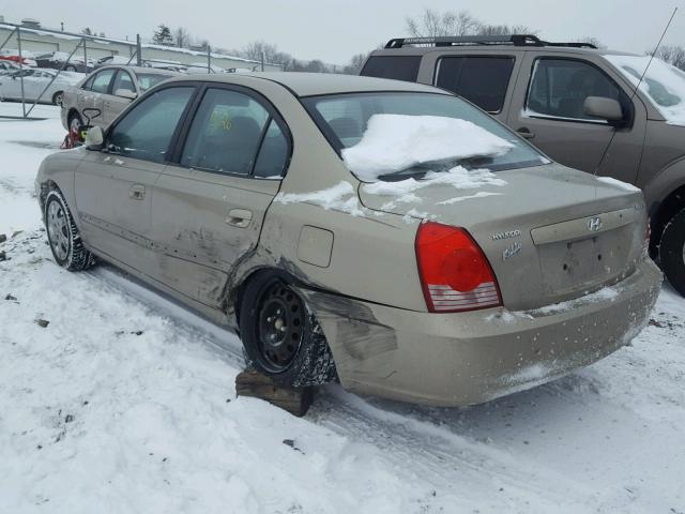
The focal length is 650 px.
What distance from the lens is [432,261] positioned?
251 cm

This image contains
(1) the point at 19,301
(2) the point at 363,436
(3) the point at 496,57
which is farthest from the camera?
(3) the point at 496,57

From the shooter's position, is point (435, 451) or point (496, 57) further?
point (496, 57)

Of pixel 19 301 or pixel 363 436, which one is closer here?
pixel 363 436

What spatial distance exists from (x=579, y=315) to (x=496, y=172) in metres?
0.84

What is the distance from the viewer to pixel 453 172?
3.06 metres

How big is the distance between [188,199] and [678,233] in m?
3.57

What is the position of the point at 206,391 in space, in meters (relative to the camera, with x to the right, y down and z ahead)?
(-0.69, 0.68, 3.28)

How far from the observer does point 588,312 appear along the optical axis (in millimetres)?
2773

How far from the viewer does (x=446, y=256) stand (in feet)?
8.18

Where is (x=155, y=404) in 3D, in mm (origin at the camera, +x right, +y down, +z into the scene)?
(-897, 707, 3115)

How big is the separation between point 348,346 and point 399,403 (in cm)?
67

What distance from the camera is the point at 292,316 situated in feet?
10.2

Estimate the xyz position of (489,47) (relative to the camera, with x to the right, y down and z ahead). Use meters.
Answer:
(1.39, -1.98, 6.12)

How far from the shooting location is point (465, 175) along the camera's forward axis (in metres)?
3.05

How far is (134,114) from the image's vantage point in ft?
14.7

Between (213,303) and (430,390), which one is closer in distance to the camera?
(430,390)

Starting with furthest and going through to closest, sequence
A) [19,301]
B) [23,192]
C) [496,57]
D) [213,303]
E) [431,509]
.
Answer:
[23,192]
[496,57]
[19,301]
[213,303]
[431,509]

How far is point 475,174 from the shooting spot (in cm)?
310

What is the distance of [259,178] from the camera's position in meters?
3.28

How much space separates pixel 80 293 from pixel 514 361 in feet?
10.6

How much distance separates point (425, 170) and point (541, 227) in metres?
0.64

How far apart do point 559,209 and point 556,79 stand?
10.8ft
